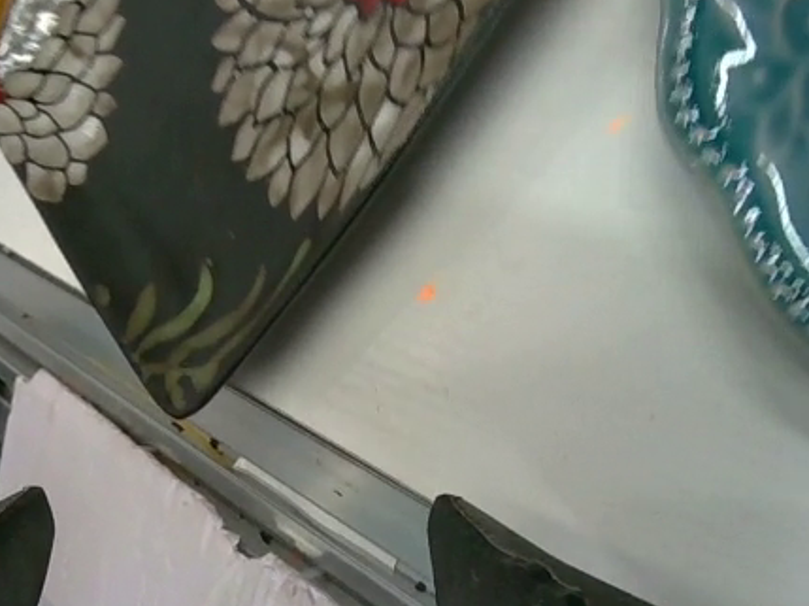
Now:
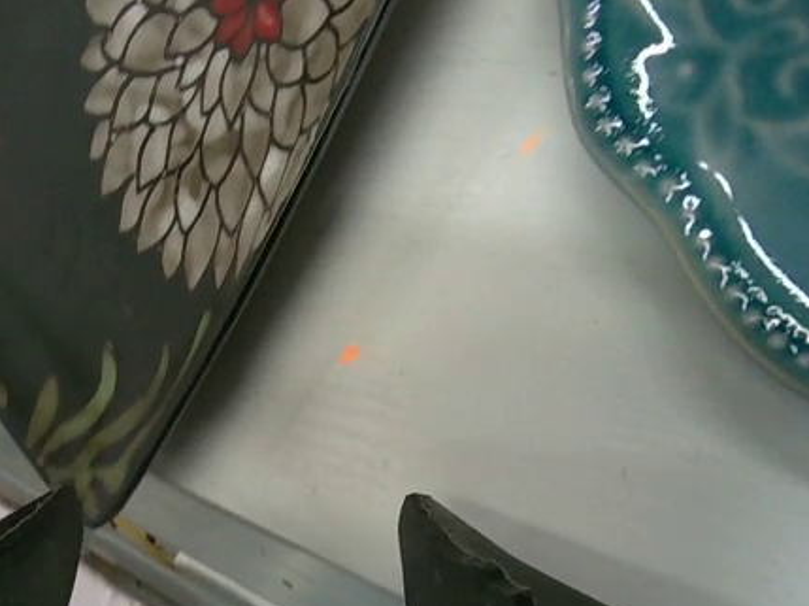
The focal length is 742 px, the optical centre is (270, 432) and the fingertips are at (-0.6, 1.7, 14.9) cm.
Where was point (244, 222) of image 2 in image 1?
[351, 165]
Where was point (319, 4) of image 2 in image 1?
out of view
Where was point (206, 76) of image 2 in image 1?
[333, 29]
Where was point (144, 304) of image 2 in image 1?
[246, 228]
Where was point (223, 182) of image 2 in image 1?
[336, 127]
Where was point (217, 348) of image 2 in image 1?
[312, 274]
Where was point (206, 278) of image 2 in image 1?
[309, 211]
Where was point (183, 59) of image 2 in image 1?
[313, 11]
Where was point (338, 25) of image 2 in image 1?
out of view
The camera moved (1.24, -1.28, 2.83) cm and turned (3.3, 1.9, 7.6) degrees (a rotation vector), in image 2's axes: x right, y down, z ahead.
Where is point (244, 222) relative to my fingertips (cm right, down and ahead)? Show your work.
In image 1: (351, 165)
Lens distortion: small
With the camera's turn undone = (351, 165) rotated by (-3.3, -1.9, -7.6) degrees = (293, 206)
Parallax in x = 293 − 244 = 49 px
Pixels from centre = 293 − 270 = 23 px
Depth = (focal length × move right − pixels from centre × move ahead) / parallax = (742 × 1.24 − 23 × 2.83) / 49 = (920.08 − 65.09) / 49 = 854.99 / 49 = 17.4 cm
Right of the camera = (x − centre x) × depth / focal length = (244 − 270) × 17.4 / 742 = -0.6 cm
Down from the camera = (y − centre y) × depth / focal length = (222 − 432) × 17.4 / 742 = -4.9 cm
Offset = (right, down, depth) − fingertips = (-0.6, -4.9, 17.4) − (-0.6, 1.7, 14.9) = (0.0, -6.6, 2.5) cm
Is that point where the fingertips would close? no
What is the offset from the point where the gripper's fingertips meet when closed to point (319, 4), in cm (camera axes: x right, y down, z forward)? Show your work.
In image 1: out of view, so can't triangulate
Depth by eye ≈ 16.0 cm
Right of the camera = (x − centre x) × depth / focal length = (319 − 270) × 16.0 / 742 = 1.1 cm
Down from the camera = (y − centre y) × depth / focal length = (4 − 432) × 16.0 / 742 = -9.2 cm
Offset = (right, down, depth) − fingertips = (1.1, -9.2, 16.0) − (-0.6, 1.7, 14.9) = (1.7, -10.9, 1.1) cm
Is that point where the fingertips would close? no
